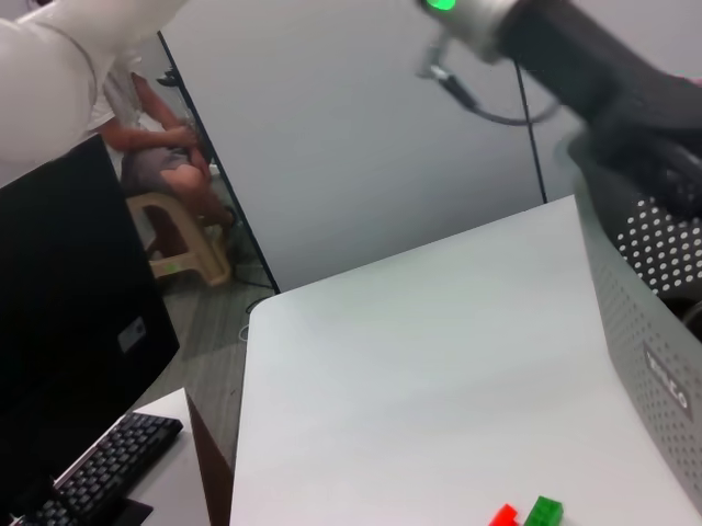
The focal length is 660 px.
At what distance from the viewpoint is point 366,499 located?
507 millimetres

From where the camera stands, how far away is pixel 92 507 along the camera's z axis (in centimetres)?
85.7

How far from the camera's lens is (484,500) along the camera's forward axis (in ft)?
1.548

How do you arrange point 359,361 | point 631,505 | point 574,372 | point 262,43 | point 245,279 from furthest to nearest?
point 245,279
point 262,43
point 359,361
point 574,372
point 631,505

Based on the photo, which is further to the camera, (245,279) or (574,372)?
(245,279)

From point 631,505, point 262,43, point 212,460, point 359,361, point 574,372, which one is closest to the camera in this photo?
point 631,505

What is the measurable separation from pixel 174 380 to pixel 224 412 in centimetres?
29.8

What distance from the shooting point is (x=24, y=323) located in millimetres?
752

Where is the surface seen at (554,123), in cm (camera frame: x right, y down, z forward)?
(24.6, -18.0, 83.5)

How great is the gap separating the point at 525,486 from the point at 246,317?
182.6 cm

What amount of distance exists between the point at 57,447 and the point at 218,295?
1.633 m

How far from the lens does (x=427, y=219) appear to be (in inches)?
35.16

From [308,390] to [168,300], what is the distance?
6.586 feet

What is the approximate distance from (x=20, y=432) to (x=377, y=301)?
1.413 ft

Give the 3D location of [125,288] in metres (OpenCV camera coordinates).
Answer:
(-0.309, 0.029, 0.892)

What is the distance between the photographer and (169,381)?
204.9 centimetres

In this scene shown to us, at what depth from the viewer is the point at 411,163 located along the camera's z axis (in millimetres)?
853

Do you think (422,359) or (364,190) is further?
(364,190)

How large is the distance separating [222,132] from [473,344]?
41.9 cm

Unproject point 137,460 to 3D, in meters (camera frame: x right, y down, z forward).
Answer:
(-0.299, 0.264, 0.913)

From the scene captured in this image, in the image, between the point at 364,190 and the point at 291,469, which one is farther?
the point at 364,190

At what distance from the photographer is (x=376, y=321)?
70.2 cm

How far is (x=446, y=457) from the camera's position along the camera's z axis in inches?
20.29
